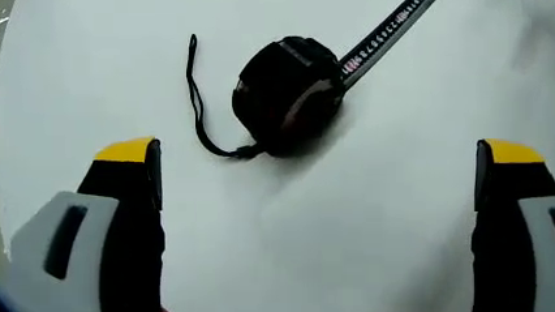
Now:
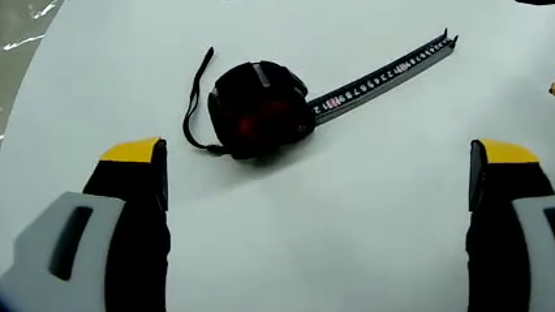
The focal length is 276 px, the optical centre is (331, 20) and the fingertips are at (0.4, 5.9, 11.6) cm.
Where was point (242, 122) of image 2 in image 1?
[288, 112]
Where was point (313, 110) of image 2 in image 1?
[340, 78]
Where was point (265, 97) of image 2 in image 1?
[307, 78]
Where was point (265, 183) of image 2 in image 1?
[317, 172]
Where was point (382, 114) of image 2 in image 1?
[399, 68]
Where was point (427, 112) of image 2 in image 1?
[441, 57]
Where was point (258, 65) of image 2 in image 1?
[284, 43]
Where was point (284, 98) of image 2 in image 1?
[326, 75]
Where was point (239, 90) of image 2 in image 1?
[270, 78]
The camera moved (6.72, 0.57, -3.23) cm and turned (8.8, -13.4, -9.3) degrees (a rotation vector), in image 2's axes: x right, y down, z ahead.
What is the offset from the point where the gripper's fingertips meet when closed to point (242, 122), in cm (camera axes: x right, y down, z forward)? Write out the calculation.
In image 1: (288, 112)
Lens distortion: significant, but it mostly cancels in the depth
Without the rotation = (288, 112) rotated by (-8.8, 13.4, 9.3) degrees = (334, 157)
Shift in x = 334 - 242 = 92 px
Pixels from centre = 334 - 331 = 3 px
Depth = (focal length * move right - pixels from centre * move ahead) / shift = (276 * 6.72 - 3 * (-3.23)) / 92 = (1854.72 - (-9.69)) / 92 = 1864.41 / 92 = 20.3 cm
Right of the camera: about -7.1 cm
Down from the camera: about 8.1 cm
Offset = (right, down, depth) - fingertips = (-7.1, 8.1, 20.3) - (0.4, 5.9, 11.6) = (-7.5, 2.2, 8.7) cm
Between the fingers? no
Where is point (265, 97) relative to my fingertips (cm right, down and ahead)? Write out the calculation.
In image 1: (307, 78)
Lens distortion: small
Without the rotation = (307, 78) rotated by (-8.8, 13.4, 9.3) degrees = (359, 125)
Shift in x = 359 - 265 = 94 px
Pixels from centre = 359 - 331 = 28 px
Depth = (focal length * move right - pixels from centre * move ahead) / shift = (276 * 6.72 - 28 * (-3.23)) / 94 = (1854.72 - (-90.44)) / 94 = 1945.16 / 94 = 20.7 cm
Right of the camera: about -5.2 cm
Down from the camera: about 6.0 cm
Offset = (right, down, depth) - fingertips = (-5.2, 6.0, 20.7) - (0.4, 5.9, 11.6) = (-5.6, 0.1, 9.1) cm
Between the fingers? no
